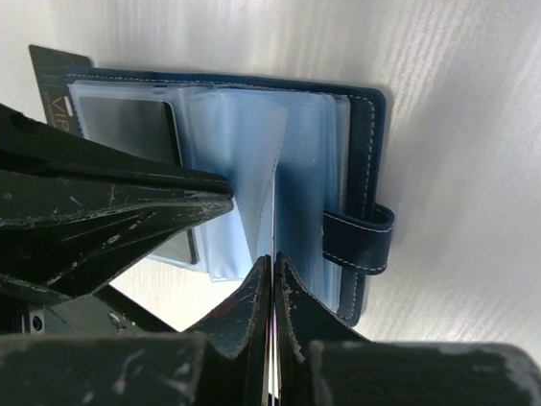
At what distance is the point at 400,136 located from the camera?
0.13 metres

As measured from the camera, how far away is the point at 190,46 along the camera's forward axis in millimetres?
159

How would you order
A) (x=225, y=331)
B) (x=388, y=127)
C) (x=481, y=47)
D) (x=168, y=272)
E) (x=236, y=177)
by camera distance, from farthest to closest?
1. (x=168, y=272)
2. (x=236, y=177)
3. (x=388, y=127)
4. (x=481, y=47)
5. (x=225, y=331)

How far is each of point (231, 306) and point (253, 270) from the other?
0.03 meters

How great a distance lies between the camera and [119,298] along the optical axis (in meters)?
0.29

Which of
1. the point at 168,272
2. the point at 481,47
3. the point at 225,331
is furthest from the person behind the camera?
the point at 168,272

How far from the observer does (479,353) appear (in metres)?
0.03

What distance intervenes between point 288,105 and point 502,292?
103 millimetres

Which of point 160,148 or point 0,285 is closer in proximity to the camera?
point 0,285

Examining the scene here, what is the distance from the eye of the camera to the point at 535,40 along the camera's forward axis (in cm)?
9.8

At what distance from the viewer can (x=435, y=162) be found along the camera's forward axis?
125 mm

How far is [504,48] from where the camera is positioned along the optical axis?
0.10 m

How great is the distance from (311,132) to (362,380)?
118 mm

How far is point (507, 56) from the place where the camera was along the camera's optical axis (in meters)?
0.10

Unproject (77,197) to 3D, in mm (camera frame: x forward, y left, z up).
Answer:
(122, 62, 2)

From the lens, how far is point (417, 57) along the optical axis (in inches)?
4.54

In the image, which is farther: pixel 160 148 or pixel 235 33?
pixel 160 148

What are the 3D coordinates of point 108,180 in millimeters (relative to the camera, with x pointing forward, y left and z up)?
(134, 57, 8)

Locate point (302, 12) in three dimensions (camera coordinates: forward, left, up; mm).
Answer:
(129, -11, 65)

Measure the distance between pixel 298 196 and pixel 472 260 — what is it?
0.224 ft

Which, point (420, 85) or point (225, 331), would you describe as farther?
point (420, 85)

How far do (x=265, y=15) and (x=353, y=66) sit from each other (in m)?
0.04

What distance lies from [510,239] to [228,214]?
0.12 meters
